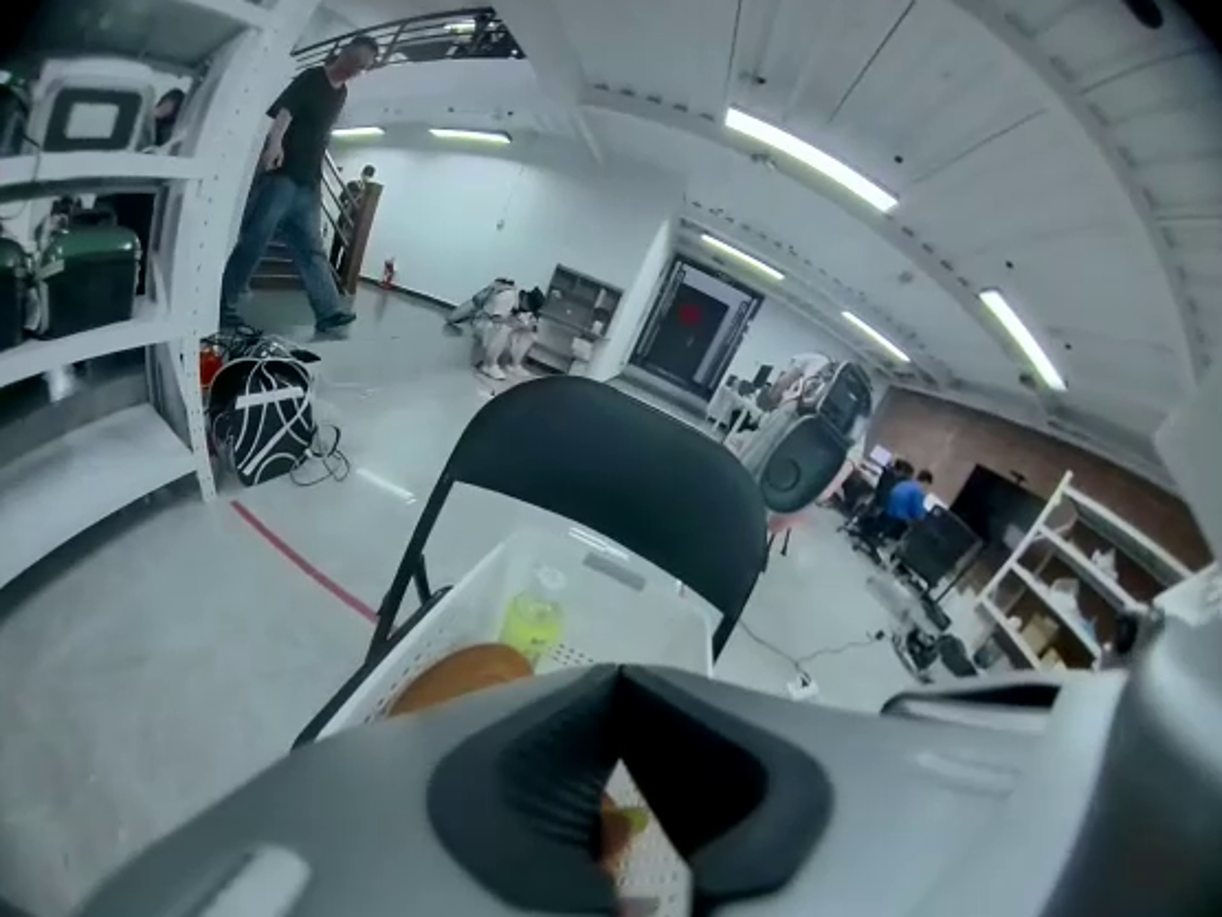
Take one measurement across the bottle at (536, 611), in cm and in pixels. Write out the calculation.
Real span ≈ 5.9 cm
Edges: (517, 596), (562, 632)
Apparent span = √((562 - 517)² + (632 - 596)²) = 58 px
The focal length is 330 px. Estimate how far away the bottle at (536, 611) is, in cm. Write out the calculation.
Distance = focal length × real span / apparent span = 330 × 5.9 / 58 = 33.6 cm
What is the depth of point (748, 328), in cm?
487.0
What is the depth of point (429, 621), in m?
0.23
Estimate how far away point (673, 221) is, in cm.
348.1
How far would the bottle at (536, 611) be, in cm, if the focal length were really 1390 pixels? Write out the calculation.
Distance = focal length × real span / apparent span = 1390 × 5.9 / 58 = 141.4 cm
